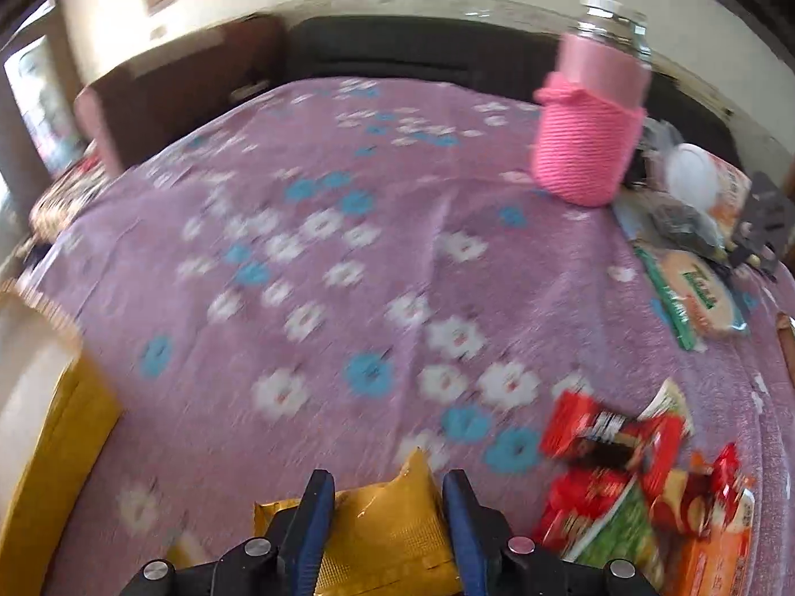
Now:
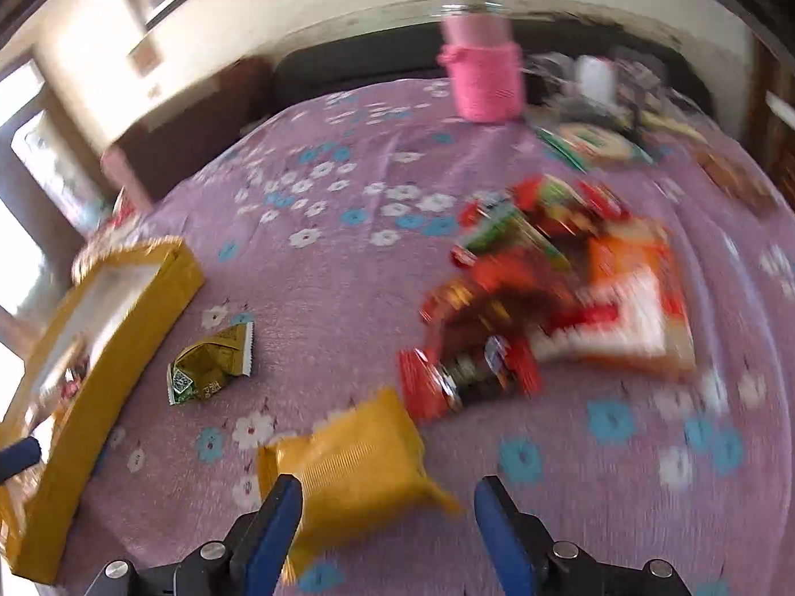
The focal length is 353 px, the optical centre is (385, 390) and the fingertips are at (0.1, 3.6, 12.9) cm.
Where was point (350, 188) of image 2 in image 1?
[366, 292]
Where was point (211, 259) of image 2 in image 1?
[131, 361]
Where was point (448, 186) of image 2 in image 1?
[529, 346]
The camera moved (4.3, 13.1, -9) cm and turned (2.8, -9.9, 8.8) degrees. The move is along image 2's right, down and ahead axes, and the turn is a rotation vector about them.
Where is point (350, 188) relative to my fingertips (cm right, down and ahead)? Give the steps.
Same point in image 1: (366, 292)
Lens distortion: too large to triangulate
Estimated depth ≈ 26.3 cm
Right of the camera ≈ -3.0 cm
Down from the camera ≈ -17.1 cm
Offset = (right, down, depth) - fingertips = (-3.0, -17.1, 26.3) - (0.1, 3.6, 12.9) = (-3.1, -20.7, 13.4) cm
Between the fingers? no
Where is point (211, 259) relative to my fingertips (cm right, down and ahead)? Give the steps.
Same point in image 1: (131, 361)
Lens distortion: too large to triangulate
Estimated depth ≈ 27.0 cm
Right of the camera ≈ -15.5 cm
Down from the camera ≈ -11.7 cm
Offset = (right, down, depth) - fingertips = (-15.5, -11.7, 27.0) - (0.1, 3.6, 12.9) = (-15.6, -15.3, 14.1) cm
Between the fingers? no
